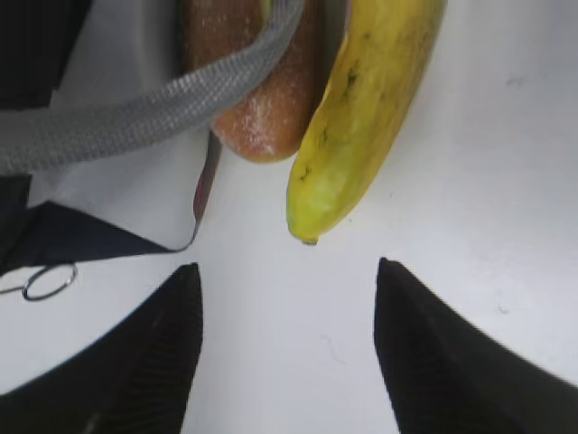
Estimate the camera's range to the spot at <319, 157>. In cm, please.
20.0 cm.
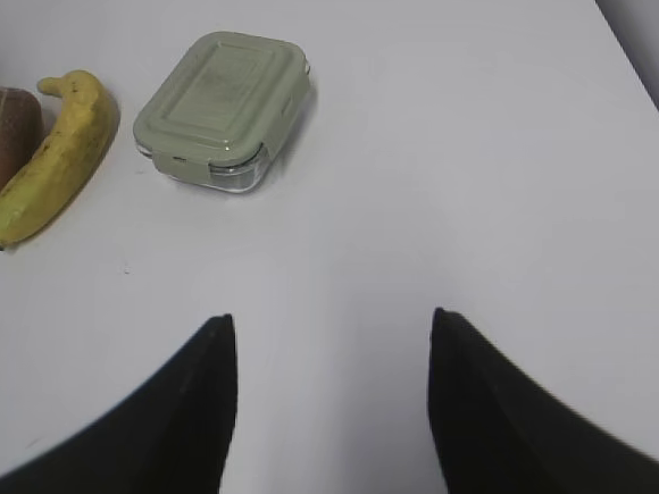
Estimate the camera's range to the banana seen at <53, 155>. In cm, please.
43.0 cm.
